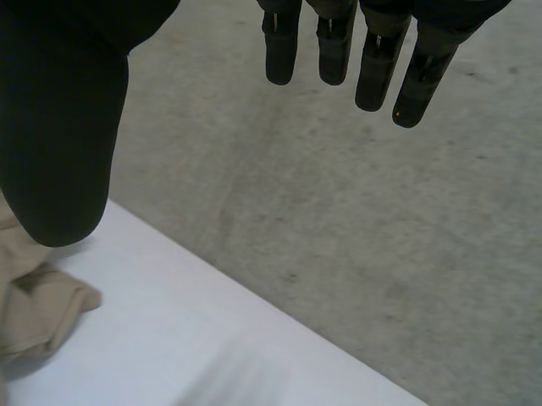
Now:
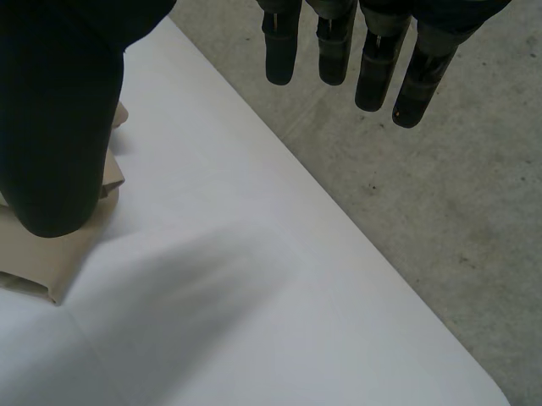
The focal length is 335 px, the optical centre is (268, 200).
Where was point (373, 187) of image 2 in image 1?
[292, 275]
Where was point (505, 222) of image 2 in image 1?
[407, 274]
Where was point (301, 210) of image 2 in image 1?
[228, 324]
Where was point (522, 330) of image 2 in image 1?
[459, 365]
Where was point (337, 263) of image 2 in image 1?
[276, 368]
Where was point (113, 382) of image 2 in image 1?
out of view
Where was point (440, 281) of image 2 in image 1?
[378, 343]
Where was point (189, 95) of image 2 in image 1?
[90, 243]
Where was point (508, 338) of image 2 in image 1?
[452, 378]
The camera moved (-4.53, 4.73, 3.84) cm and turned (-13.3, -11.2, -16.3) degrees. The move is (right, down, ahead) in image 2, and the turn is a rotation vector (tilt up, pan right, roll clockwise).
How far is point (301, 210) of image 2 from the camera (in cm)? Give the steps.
In image 1: (228, 324)
Lens distortion: small
With the camera's turn undone = (228, 324) rotated by (13.3, 11.2, 16.3) degrees = (273, 235)
Parallax in x = 273 - 301 = -28 px
Pixels from centre = 273 - 268 = 5 px
Depth = (focal length * move right - pixels from centre * move ahead) / parallax = (335 * (-4.53) - 5 * 3.84) / (-28) = (-1517.55 - 19.2) / (-28) = -1536.75 / (-28) = 54.9 cm
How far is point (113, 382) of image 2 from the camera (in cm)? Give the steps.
In image 1: out of view, so can't triangulate
Depth: about 20.6 cm
